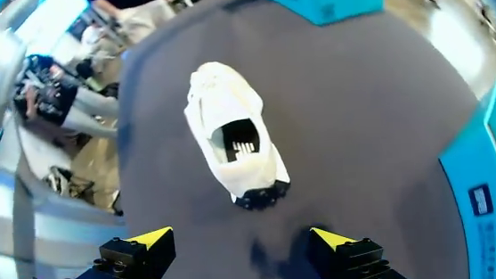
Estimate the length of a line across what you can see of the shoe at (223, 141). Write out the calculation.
True span ≈ 8.4 cm
Edge pixels: (202, 152), (263, 121)
Span in pixels = √((263 − 202)² + (152 − 121)²) = 68 px
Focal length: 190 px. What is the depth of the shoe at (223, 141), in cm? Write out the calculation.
Depth = focal length × true span ÷ span in pixels = 190 × 8.4 ÷ 68 = 23.5 cm
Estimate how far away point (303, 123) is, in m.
0.302
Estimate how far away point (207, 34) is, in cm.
47.8
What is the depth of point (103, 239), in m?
0.500
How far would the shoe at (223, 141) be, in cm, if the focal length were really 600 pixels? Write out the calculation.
Depth = focal length × true span ÷ span in pixels = 600 × 8.4 ÷ 68 = 74.1 cm
